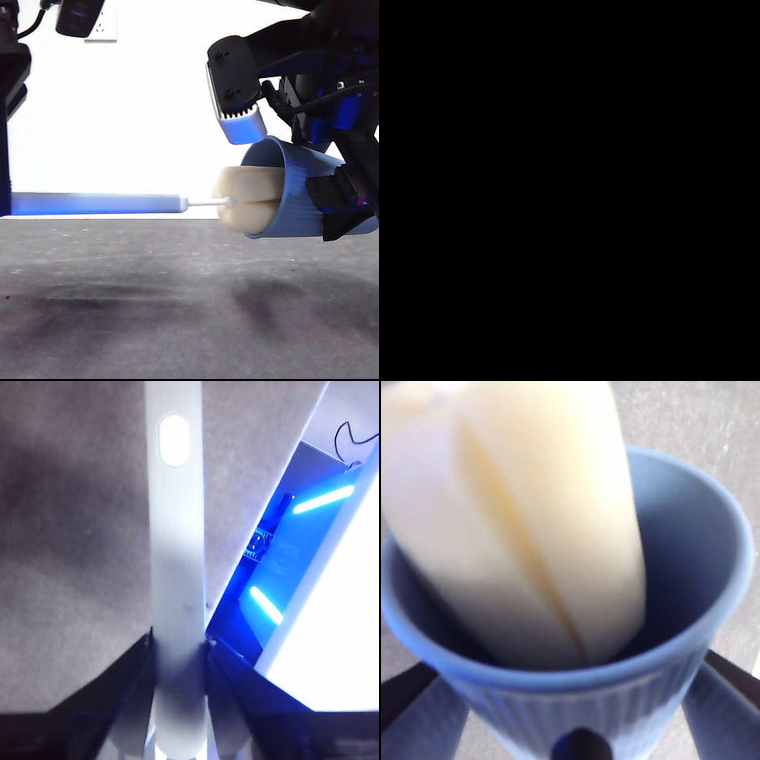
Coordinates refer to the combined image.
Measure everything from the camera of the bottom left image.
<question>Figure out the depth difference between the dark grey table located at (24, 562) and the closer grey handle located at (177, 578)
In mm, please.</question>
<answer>93 mm</answer>
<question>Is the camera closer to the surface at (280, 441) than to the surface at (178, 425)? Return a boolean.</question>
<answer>false</answer>
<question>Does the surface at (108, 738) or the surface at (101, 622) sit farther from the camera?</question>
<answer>the surface at (101, 622)</answer>
